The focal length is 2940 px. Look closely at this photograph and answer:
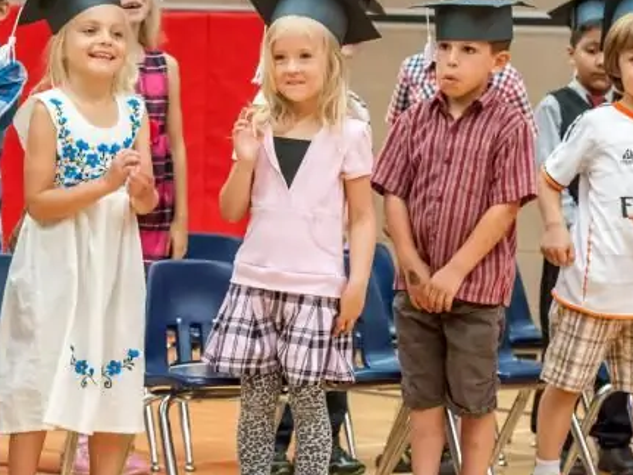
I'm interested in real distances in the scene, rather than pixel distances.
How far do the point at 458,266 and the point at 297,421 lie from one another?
69 cm

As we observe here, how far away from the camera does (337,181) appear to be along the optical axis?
8499 mm

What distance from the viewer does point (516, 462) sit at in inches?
453

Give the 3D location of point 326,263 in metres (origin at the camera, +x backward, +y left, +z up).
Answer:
(-8.40, -0.03, -0.08)

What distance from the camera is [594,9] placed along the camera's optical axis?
11041 mm

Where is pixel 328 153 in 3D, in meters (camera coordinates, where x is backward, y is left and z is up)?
(-8.48, -0.03, 0.24)

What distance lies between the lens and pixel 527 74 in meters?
15.6

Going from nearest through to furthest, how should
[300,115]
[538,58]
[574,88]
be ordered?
1. [300,115]
2. [574,88]
3. [538,58]

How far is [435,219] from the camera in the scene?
29.2 ft

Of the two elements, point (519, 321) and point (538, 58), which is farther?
point (538, 58)

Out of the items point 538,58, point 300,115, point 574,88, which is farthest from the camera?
point 538,58

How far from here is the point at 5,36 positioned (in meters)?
16.4

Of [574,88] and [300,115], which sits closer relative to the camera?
[300,115]

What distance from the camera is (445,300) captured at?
8.72 meters

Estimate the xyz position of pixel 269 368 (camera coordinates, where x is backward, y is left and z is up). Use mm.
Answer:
(-8374, 133, -371)

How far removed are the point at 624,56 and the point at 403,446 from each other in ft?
5.06

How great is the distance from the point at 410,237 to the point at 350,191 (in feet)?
1.59

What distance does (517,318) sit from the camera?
11.4 meters

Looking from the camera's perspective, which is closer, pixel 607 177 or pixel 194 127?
pixel 607 177

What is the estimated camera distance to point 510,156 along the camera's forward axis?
348 inches

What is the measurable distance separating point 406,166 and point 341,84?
54 centimetres

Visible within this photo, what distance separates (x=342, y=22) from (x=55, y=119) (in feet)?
3.71

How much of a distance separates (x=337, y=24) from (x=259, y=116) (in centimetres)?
37
